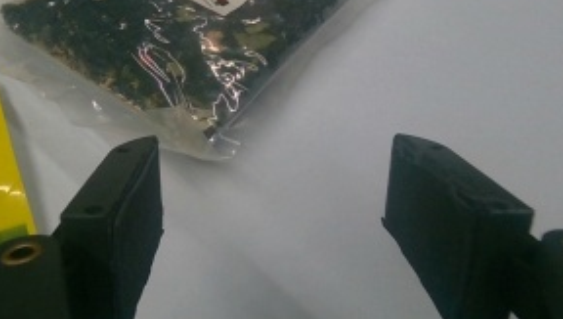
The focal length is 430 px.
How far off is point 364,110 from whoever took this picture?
about 19.7 cm
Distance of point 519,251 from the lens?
about 7.4 cm
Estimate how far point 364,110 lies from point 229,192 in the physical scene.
about 7.3 cm
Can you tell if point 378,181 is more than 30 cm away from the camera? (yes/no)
no
